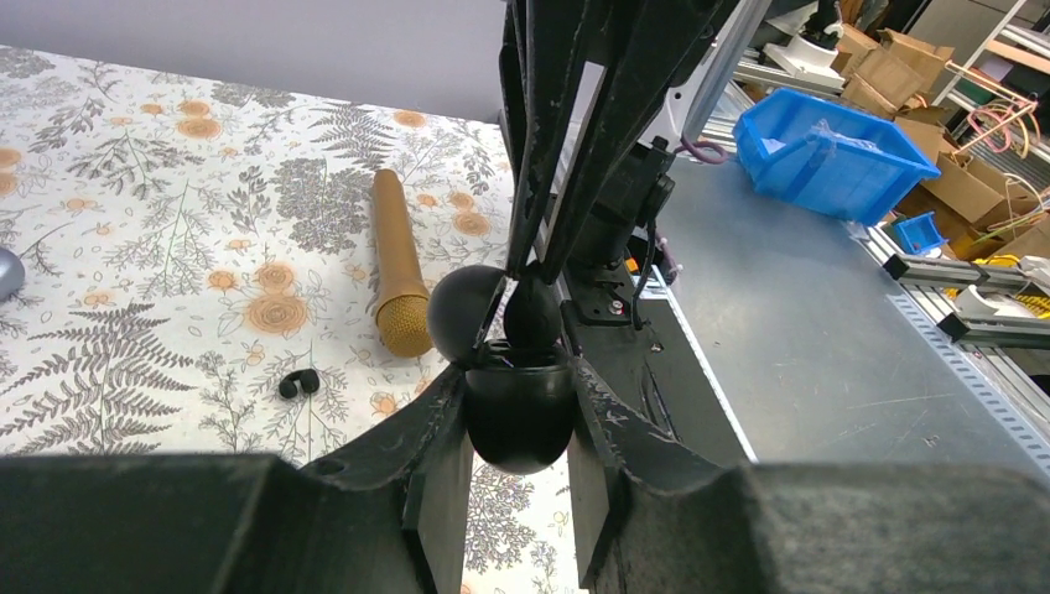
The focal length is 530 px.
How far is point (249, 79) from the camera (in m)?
0.664
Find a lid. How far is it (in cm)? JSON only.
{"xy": [462, 313], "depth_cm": 10.9}
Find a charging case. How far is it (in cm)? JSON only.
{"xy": [518, 443], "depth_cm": 10.6}
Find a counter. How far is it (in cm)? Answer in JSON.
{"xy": [149, 223], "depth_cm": 44.6}
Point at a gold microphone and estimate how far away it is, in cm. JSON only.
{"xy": [400, 265], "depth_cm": 43.8}
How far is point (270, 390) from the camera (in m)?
0.369
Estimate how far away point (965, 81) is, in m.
3.443
